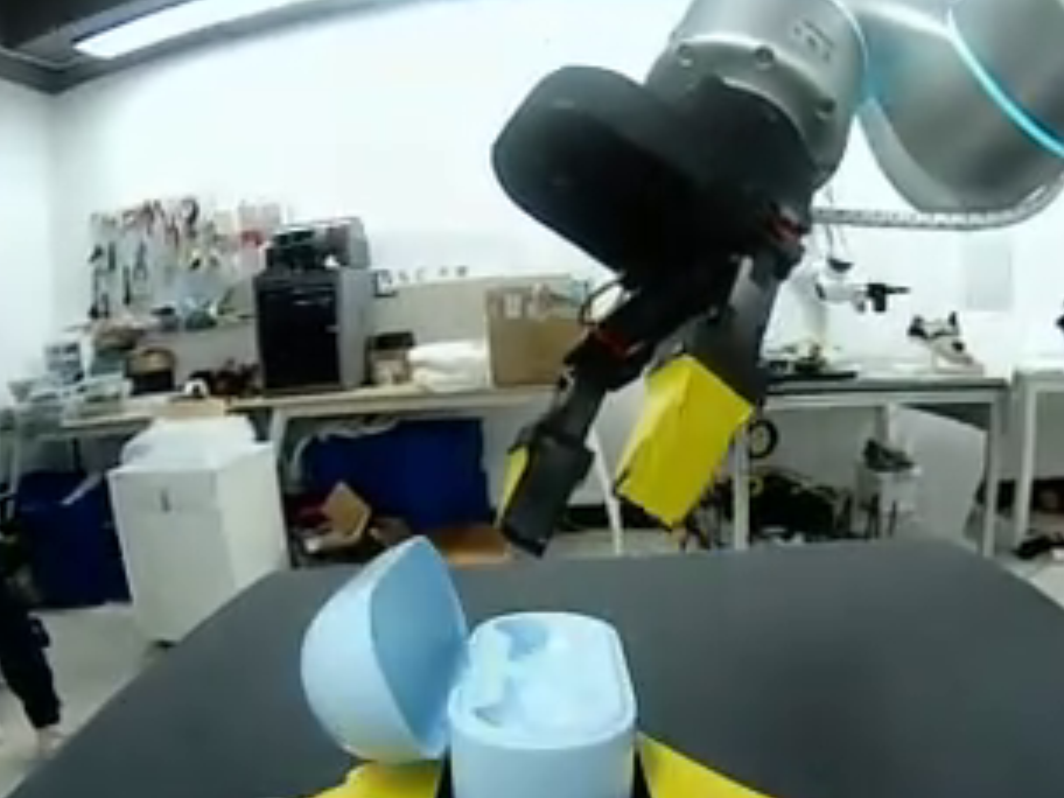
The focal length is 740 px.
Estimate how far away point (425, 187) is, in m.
2.941
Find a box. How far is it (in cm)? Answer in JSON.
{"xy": [530, 316], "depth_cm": 239.3}
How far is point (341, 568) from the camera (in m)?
0.690
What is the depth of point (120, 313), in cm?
310.1
